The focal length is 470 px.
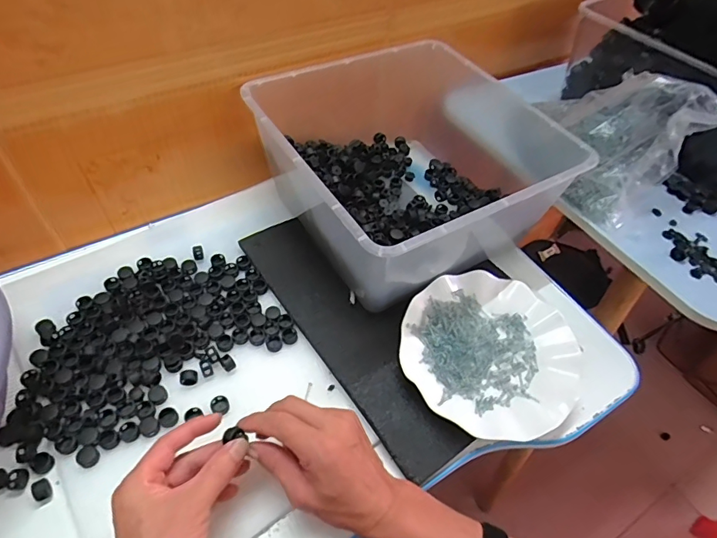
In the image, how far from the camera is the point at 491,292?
534 mm

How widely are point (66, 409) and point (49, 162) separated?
0.25 meters

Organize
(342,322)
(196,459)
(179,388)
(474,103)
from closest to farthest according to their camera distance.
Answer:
(196,459), (179,388), (342,322), (474,103)

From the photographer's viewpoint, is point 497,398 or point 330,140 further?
point 330,140

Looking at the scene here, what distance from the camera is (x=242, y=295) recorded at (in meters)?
0.53

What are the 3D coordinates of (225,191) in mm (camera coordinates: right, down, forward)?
(-182, -105, 634)

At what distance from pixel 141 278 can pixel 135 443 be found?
0.19m

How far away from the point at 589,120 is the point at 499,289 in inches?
10.51

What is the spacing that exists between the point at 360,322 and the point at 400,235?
0.407ft

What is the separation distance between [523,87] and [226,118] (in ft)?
1.71

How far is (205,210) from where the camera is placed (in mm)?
607

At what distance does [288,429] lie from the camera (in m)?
0.37

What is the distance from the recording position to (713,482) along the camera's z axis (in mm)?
1147

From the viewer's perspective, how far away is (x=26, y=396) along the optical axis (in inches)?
17.62

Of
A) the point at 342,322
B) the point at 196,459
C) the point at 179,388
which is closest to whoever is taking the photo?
the point at 196,459

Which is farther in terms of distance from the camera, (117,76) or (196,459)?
(117,76)

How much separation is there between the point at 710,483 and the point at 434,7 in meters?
1.28

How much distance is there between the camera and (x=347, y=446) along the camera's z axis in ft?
1.20

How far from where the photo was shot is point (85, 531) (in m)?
0.39

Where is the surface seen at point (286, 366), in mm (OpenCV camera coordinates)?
(-76, 102, 489)

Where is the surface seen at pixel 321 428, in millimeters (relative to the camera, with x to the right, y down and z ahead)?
(-29, 127, 370)

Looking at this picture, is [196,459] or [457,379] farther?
[457,379]

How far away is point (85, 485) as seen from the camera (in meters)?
0.41
